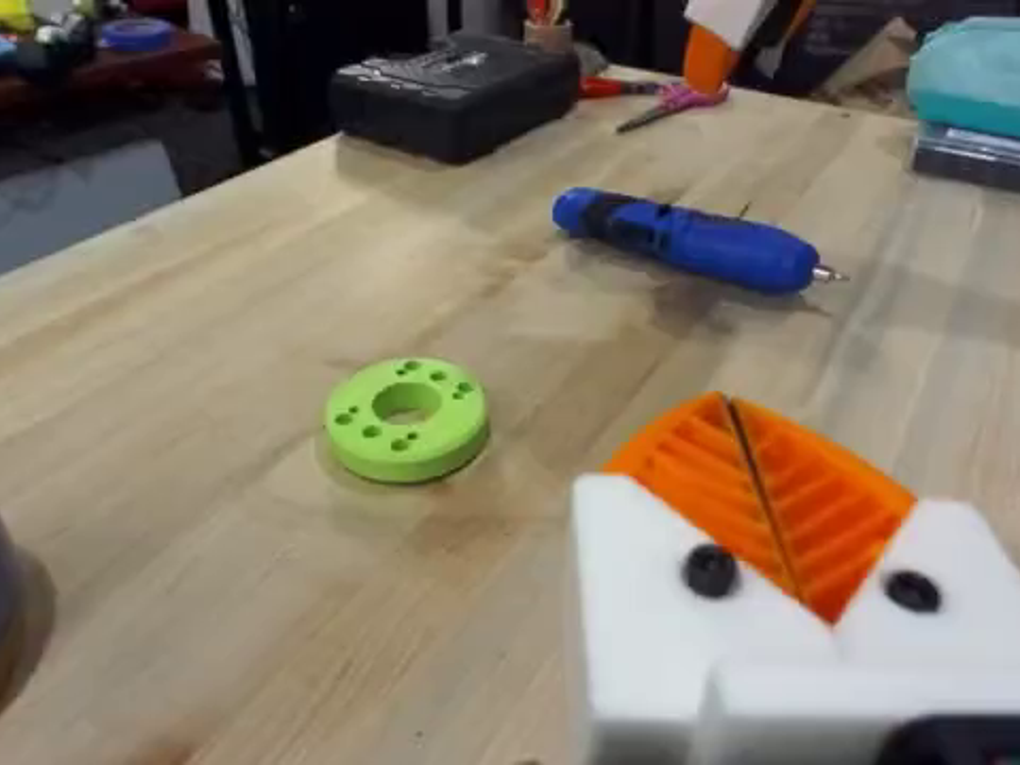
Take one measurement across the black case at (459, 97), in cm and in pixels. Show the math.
True size ≈ 26.2 cm
Edge pixels: (344, 133), (577, 62)
Size in pixels = sqrt((577 - 344)^2 + (133 - 62)^2) = 244 px
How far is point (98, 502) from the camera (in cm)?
38.8
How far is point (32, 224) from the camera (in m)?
1.379
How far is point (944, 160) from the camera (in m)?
0.727
